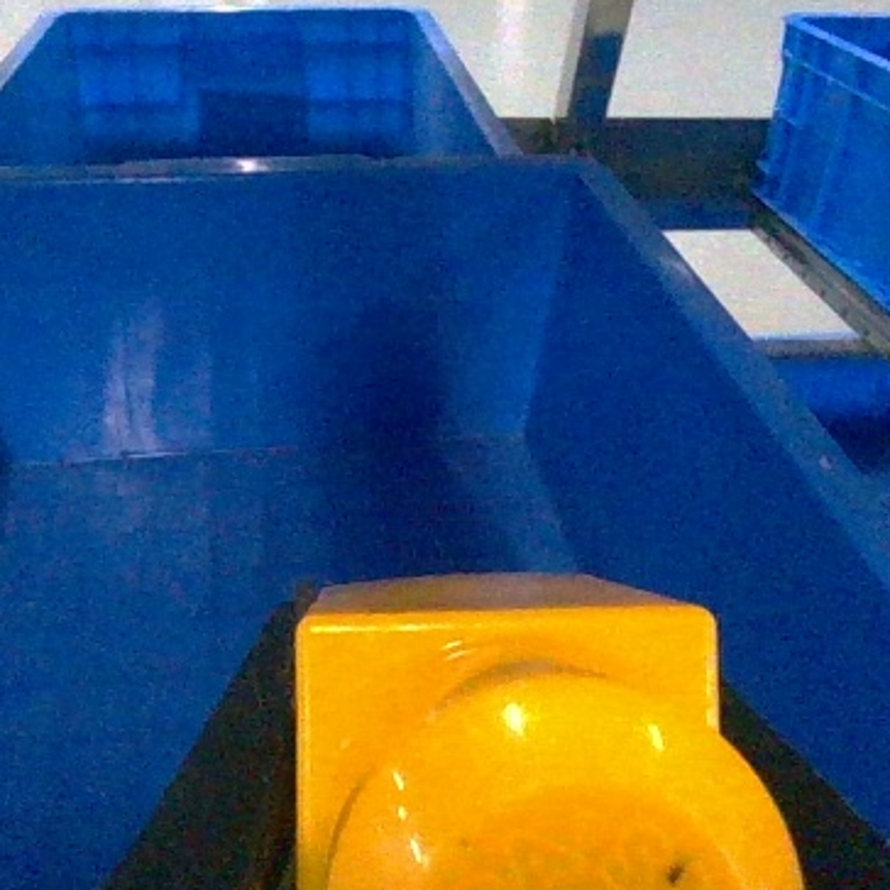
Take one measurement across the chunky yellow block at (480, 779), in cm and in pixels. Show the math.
Actual size ≈ 3.1 cm
Edges: (299, 779), (759, 779)
Size in the image = 759 − 299 = 460 px
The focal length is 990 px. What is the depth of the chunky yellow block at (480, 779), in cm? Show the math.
Distance = focal length × actual size ÷ size in the image = 990 × 3.1 ÷ 460 = 6.7 cm
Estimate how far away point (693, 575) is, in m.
0.377
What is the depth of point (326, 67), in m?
0.869
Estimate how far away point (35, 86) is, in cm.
74.3
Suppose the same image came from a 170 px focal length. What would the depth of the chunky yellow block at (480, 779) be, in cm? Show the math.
Distance = focal length × actual size ÷ size in the image = 170 × 3.1 ÷ 460 = 1.1 cm
